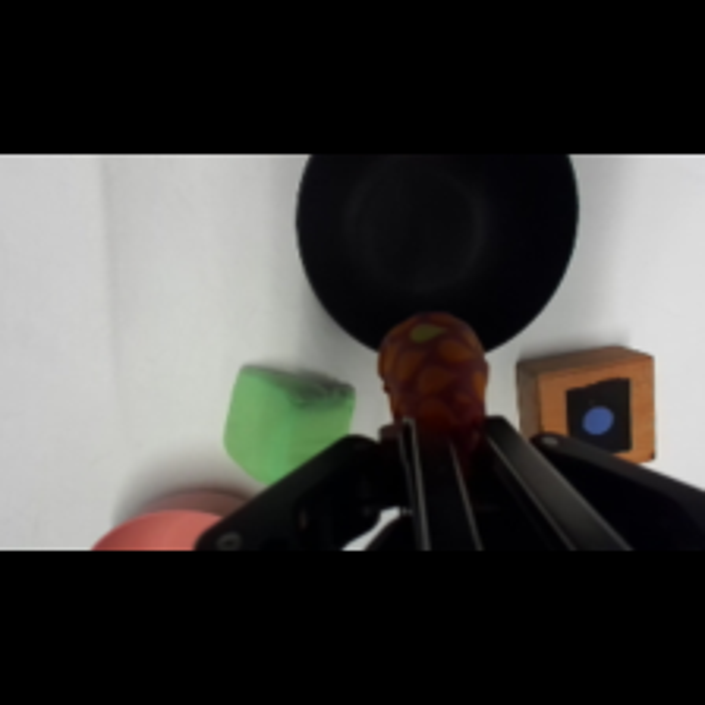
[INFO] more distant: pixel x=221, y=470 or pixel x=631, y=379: pixel x=221, y=470
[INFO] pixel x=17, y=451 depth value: 13 in
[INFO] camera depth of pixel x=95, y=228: 12 in
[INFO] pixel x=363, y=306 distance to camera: 11 in
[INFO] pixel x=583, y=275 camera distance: 12 in
